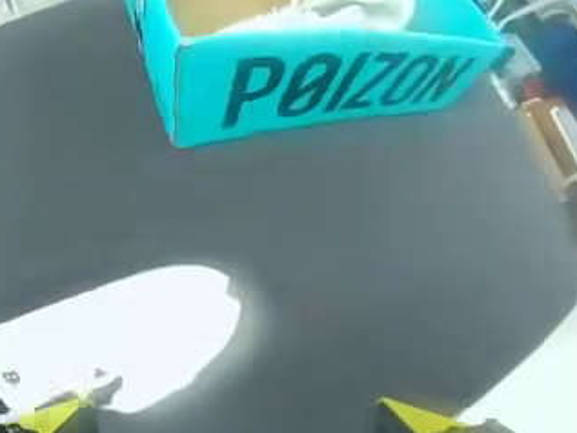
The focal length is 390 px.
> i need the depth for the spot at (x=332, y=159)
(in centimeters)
44.3 centimeters
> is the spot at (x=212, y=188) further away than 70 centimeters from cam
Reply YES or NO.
NO
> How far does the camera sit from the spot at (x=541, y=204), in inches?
21.6 inches
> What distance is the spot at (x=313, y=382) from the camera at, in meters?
0.347 meters
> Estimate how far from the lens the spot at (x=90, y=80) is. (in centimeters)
39.6 centimeters
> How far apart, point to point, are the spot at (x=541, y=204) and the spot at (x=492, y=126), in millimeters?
153 millimeters
